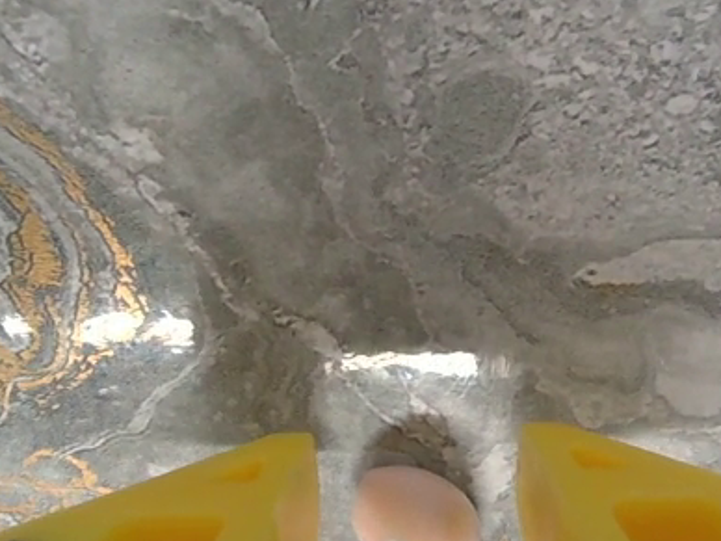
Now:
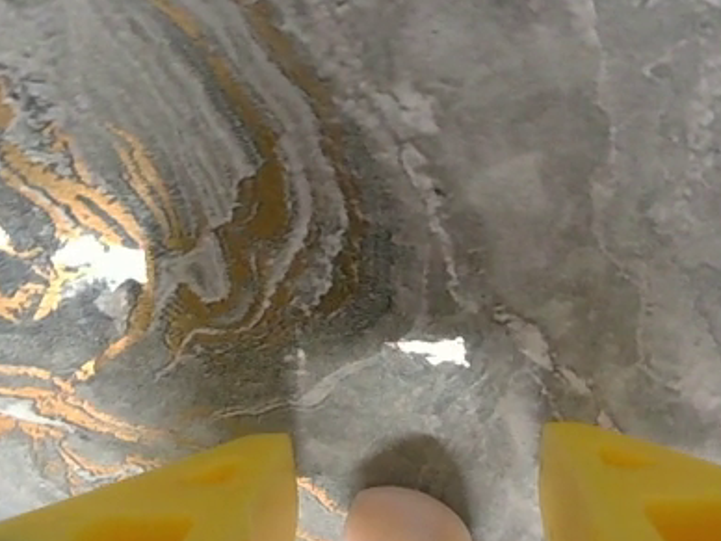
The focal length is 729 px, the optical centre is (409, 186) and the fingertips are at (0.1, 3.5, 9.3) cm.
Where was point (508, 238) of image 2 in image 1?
[261, 245]
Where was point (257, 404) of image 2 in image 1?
[90, 438]
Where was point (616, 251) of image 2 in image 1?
[367, 239]
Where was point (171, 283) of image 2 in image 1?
out of view
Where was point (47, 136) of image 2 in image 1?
out of view
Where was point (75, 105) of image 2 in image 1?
out of view
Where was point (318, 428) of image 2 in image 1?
[153, 452]
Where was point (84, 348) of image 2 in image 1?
out of view
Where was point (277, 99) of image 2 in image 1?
[14, 158]
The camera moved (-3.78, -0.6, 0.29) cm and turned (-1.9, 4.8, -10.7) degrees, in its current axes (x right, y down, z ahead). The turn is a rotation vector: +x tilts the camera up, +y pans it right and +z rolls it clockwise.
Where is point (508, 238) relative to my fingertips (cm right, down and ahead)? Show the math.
Match in image 1: (261, 245)
Lens distortion: small
Without the rotation = (261, 245) rotated by (1.9, -4.8, 10.7) degrees = (190, 187)
Disparity in x = 190 - 508 = -318 px
Pixels from centre = 190 - 409 = -219 px
Depth = (focal length * move right - pixels from centre * move ahead) / disparity = (729 * (-3.78) - (-219) * 0.29) / (-318) = (-2755.62 - (-63.51)) / (-318) = -2692.11 / (-318) = 8.5 cm
Right of the camera = (x - centre x) * depth / focal length = (508 - 409) * 8.5 / 729 = 1.2 cm
Down from the camera = (y - centre y) * depth / focal length = (238 - 186) * 8.5 / 729 = 0.6 cm
From the fingertips = (right, down, depth) - fingertips = (1.2, 0.6, 8.5) - (0.1, 3.5, 9.3) = (1.1, -2.9, -0.8) cm
Would closing now pinch that exact spot? no
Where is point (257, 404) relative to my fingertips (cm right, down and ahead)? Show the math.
Match in image 1: (90, 438)
Lens distortion: small
Without the rotation = (90, 438) rotated by (1.9, -4.8, 10.7) degrees = (-23, 351)
Disparity in x = -23 - 257 = -280 px
Pixels from centre = -23 - 409 = -432 px
Depth = (focal length * move right - pixels from centre * move ahead) / disparity = (729 * (-3.78) - (-432) * 0.29) / (-280) = (-2755.62 - (-125.28)) / (-280) = -2630.34 / (-280) = 9.4 cm
Right of the camera = (x - centre x) * depth / focal length = (257 - 409) * 9.4 / 729 = -2.0 cm
Down from the camera = (y - centre y) * depth / focal length = (404 - 186) * 9.4 / 729 = 2.8 cm
From the fingertips = (right, down, depth) - fingertips = (-2.0, 2.8, 9.4) - (0.1, 3.5, 9.3) = (-2.1, -0.7, 0.1) cm
Would closing now pinch that exact spot? maybe
